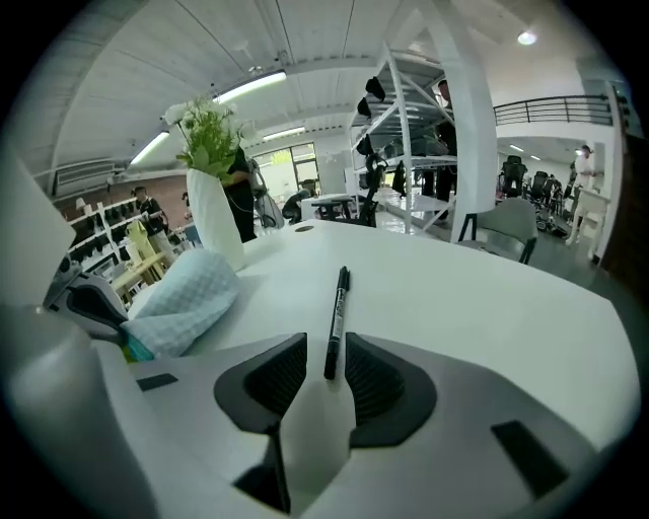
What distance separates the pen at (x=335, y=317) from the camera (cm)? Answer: 14.5
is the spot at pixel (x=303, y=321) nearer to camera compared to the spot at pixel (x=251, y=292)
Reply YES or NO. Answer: YES.
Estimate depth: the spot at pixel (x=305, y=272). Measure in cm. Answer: 24.0
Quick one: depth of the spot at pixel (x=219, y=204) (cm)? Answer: 22.1
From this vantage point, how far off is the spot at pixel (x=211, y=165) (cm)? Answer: 19.5
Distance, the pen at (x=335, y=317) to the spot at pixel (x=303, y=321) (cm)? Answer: 3.5
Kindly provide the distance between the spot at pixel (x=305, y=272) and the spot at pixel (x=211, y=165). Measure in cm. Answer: 23.8
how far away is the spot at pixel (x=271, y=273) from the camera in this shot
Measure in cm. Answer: 25.3
